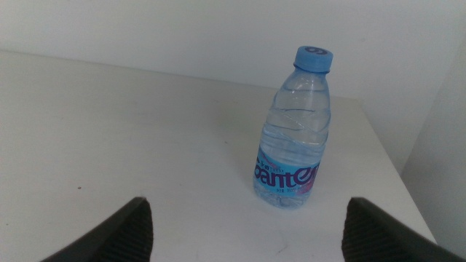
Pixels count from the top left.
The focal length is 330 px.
tcp to the bottle along the approach axis, how far
Round it.
To be level with the bottle, the gripper must still advance 18 cm.
Operator check: the bottle left or right of TCP?
To grasp the bottle, the jaws have to slide right.
